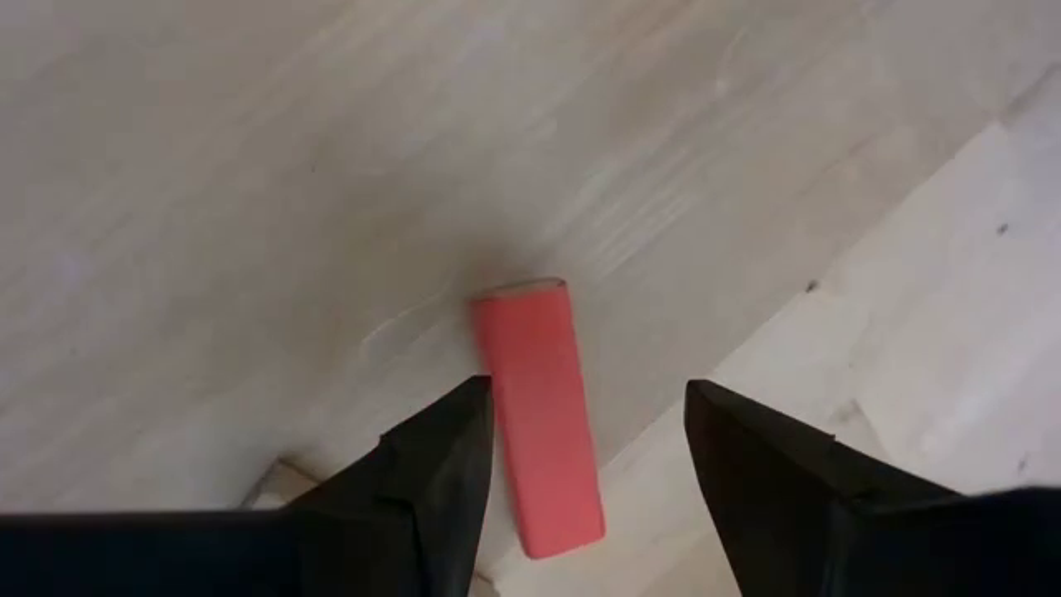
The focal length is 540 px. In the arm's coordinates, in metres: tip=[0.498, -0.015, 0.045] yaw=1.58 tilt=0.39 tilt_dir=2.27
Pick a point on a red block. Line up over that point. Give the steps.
Red block: pixel (534, 413)
Going straight down, the gripper lands at: (538, 361)
Error right in the image ≈ -0.001 m
Error up in the image ≈ -0.014 m
Image right, in the arm's axes = (cos(yaw), sin(yaw)) = (cos(1.58), sin(1.58)) = (-0.009, 1.000)
Image up, in the arm's axes = (-sin(yaw), cos(yaw)) = (-1.000, -0.009)
Move = error right × image right + error up × image up = -0.001 × (-0.009, 1.000) + (-0.014) × (-1.000, -0.009) = (0.014, -0.001) m
Target = tip + move = (0.498, -0.015) + (0.014, -0.001) = (0.512, -0.016) m
Length of the move = √(0.014² + (-0.001)²) = 0.014 m
Already lined up (within 0.02 m)? 0.014 < 0.02, so yes
